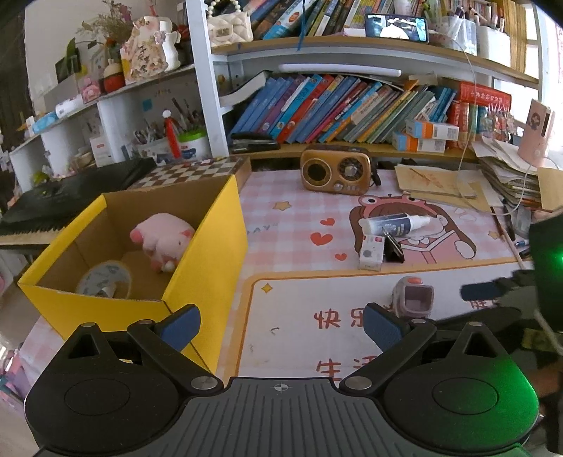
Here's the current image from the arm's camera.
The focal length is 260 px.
Q: I'd like the distance from the camera to the spot at pixel column 391, row 187. Give it in mm. A rough figure will do. Don't use digits.
A: five hundred eleven millimetres
Q: Along the camera's depth axis, how much farther is the desk mat @ column 299, row 225 than the yellow cardboard box @ column 197, row 253, in mm? A rough figure will do. Don't use digits.
A: two hundred ten millimetres
Q: closest to cam between the pink plush pig @ column 162, row 239 and the spot at pixel column 496, row 134?
A: the pink plush pig @ column 162, row 239
Q: So which is further, the spot at pixel column 102, row 309 or the spot at pixel column 161, row 137?
A: the spot at pixel column 161, row 137
Q: How much distance separates the camera from the spot at pixel column 370, row 253, in mm? A rough figure will do. Don't use digits.
A: three hundred thirty millimetres
